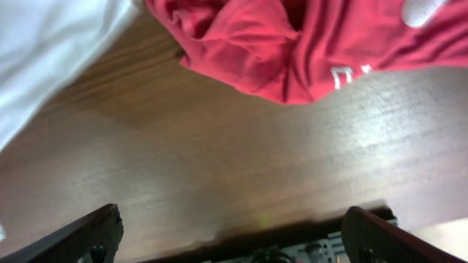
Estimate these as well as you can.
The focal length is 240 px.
Which edge of the photo, right or left, is the white fabric seen at (57, 32) nearer to?

Left

Would the white fabric seen at (57, 32) mostly fit inside a crop of the image's right half?

No

